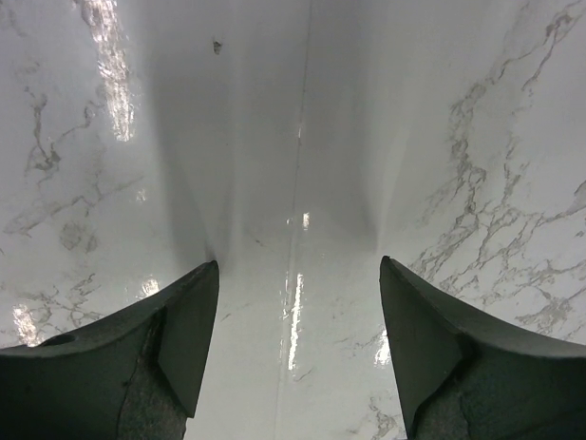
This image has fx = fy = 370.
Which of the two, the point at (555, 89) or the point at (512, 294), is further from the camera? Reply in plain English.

Checking the point at (555, 89) against the point at (512, 294), the farther from the camera turns out to be the point at (512, 294).

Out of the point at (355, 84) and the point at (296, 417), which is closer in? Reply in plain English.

The nearer to the camera, of the point at (355, 84) and the point at (296, 417), is the point at (355, 84).

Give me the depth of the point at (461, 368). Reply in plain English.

The distance from the camera to the point at (461, 368) is 7.4 cm.

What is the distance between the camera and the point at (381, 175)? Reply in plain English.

The picture puts the point at (381, 175) at a depth of 14.1 cm.

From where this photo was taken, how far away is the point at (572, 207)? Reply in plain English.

From the viewpoint of this photo, the point at (572, 207) is 16.3 cm away.

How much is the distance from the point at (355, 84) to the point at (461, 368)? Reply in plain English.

The estimated distance from the point at (461, 368) to the point at (355, 84) is 9.0 cm.

